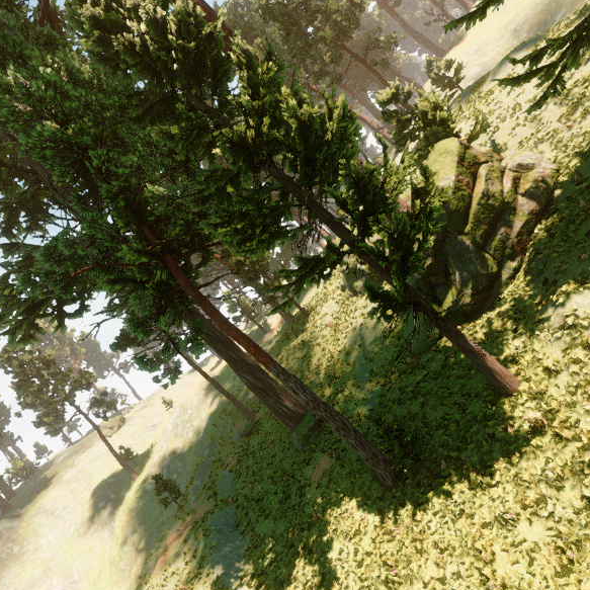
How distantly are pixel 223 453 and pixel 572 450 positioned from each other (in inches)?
1128

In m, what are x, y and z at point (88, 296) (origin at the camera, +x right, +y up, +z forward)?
(-15.04, -0.06, 22.98)

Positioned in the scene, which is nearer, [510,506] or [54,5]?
[510,506]

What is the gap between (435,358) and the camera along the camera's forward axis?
17505 millimetres

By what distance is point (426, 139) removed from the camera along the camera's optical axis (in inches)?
760

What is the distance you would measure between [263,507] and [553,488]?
50.6 feet

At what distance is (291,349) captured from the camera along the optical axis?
33.8 m

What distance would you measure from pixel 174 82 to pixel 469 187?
13.8 metres

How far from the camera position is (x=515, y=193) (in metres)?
16.0

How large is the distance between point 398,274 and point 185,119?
9383 millimetres

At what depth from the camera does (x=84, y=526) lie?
40688 mm

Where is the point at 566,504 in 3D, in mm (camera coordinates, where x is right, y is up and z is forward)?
(7514, -5817, 9304)

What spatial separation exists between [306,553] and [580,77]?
2744 centimetres

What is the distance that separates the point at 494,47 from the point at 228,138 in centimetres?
4503

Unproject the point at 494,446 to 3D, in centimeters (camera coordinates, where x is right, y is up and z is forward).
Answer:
(716, -547, 1197)

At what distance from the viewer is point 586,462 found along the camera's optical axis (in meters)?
9.39

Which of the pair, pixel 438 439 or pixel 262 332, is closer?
pixel 438 439

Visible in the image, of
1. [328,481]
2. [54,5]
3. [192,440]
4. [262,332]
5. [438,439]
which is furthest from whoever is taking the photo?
[262,332]

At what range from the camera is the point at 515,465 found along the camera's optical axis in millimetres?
10950

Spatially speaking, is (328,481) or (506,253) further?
(328,481)

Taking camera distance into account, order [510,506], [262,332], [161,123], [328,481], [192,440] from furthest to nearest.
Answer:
[262,332]
[192,440]
[328,481]
[161,123]
[510,506]

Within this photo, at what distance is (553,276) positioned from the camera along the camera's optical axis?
13440 mm

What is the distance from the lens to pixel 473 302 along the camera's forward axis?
16.0 meters
